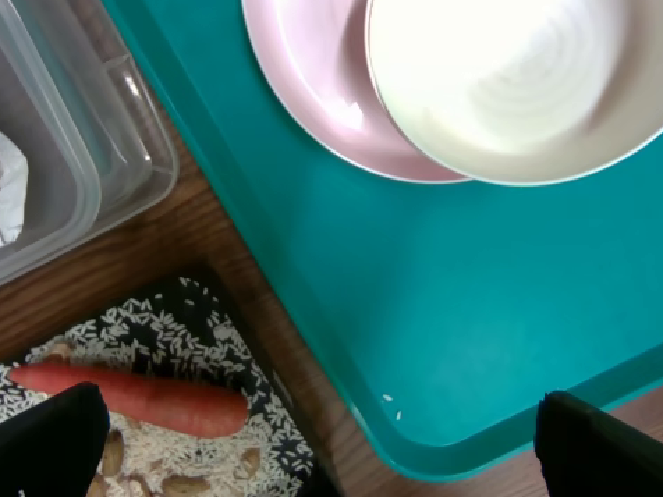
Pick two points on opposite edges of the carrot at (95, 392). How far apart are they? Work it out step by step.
Physical span ≈ 13.0 cm
Endpoints: (11, 378), (245, 418)
Apparent span = √((245 − 11)² + (418 − 378)²) = 237 px
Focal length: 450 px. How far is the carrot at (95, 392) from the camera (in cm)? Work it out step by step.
Depth = focal length × physical span ÷ apparent span = 450 × 13.0 ÷ 237 = 24.7 cm
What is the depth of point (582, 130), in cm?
20.7
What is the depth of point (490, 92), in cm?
22.8
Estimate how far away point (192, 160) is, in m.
0.241
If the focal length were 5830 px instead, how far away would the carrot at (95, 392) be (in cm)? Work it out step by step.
Depth = focal length × physical span ÷ apparent span = 5830 × 13.0 ÷ 237 = 319.8 cm
